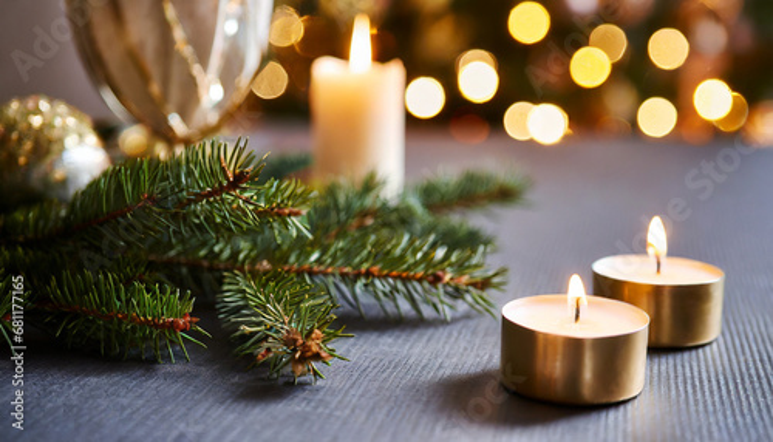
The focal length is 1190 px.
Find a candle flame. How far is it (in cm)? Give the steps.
Pixel: (360, 45)
Edges: (359, 71), (362, 14)
Span in pixels = √((362 - 359)² + (71 - 14)²) = 57 px
Physical span ≈ 2.6 cm
Depth = focal length × physical span / span in pixels = 1190 × 2.6 / 57 = 54.3 cm
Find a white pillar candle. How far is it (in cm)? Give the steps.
Pixel: (359, 115)
Edges: (357, 16), (362, 176)
Span in pixels = √((362 - 357)² + (176 - 16)²) = 160 px
Physical span ≈ 7.1 cm
Depth = focal length × physical span / span in pixels = 1190 × 7.1 / 160 = 52.8 cm
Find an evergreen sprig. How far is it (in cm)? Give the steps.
Pixel: (118, 314)
Edges: (36, 302), (204, 333)
Span in pixels = √((204 - 36)² + (333 - 302)²) = 171 px
Physical span ≈ 4.8 cm
Depth = focal length × physical span / span in pixels = 1190 × 4.8 / 171 = 33.4 cm
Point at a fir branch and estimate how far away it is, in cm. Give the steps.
Pixel: (356, 268)
Edges: (152, 255), (501, 280)
Span in pixels = √((501 - 152)² + (280 - 255)²) = 350 px
Physical span ≈ 11.0 cm
Depth = focal length × physical span / span in pixels = 1190 × 11.0 / 350 = 37.4 cm
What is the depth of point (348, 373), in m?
0.34
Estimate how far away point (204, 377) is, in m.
0.33
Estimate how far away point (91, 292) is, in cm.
33.5
